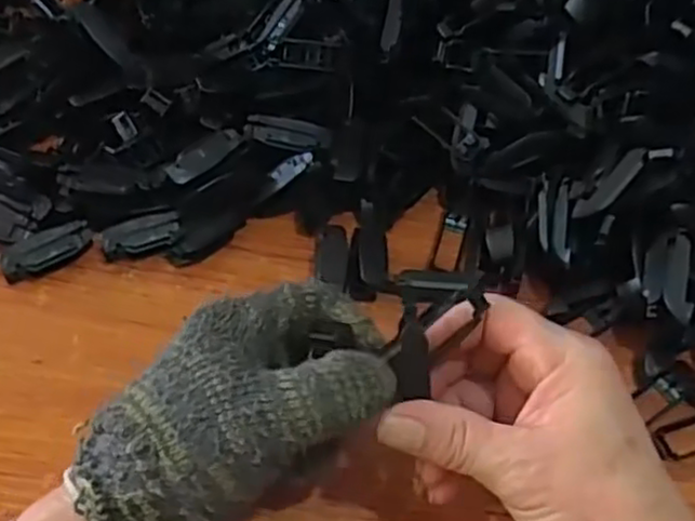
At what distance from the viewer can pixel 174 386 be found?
0.282 meters

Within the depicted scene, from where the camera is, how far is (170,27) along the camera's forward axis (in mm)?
472

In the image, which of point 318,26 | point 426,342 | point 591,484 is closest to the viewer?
point 591,484

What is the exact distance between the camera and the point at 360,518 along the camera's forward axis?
348 millimetres

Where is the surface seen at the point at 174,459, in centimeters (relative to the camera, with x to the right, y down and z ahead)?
(-6.2, 7.1, 26.7)

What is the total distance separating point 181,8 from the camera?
47.6cm

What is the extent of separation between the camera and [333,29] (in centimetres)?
47.3

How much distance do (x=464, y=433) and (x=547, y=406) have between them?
0.033 metres

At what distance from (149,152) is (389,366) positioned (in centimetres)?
20.8

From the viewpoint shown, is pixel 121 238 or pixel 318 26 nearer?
pixel 121 238

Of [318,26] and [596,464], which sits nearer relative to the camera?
[596,464]

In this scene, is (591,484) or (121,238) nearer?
(591,484)

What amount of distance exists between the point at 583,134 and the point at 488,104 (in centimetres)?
6.0

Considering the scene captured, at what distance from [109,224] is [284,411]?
0.632 ft

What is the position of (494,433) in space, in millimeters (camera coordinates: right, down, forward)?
(55, 65, 287)

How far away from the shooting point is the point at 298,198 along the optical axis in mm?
429

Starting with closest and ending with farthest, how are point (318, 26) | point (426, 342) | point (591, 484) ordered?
1. point (591, 484)
2. point (426, 342)
3. point (318, 26)

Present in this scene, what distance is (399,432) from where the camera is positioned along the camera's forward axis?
290mm

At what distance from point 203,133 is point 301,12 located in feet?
0.356

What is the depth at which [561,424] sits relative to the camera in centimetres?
28.0

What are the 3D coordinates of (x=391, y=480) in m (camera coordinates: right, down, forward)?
(0.021, 0.105, 0.360)

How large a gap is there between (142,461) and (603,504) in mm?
164

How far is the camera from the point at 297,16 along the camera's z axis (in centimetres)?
47.5
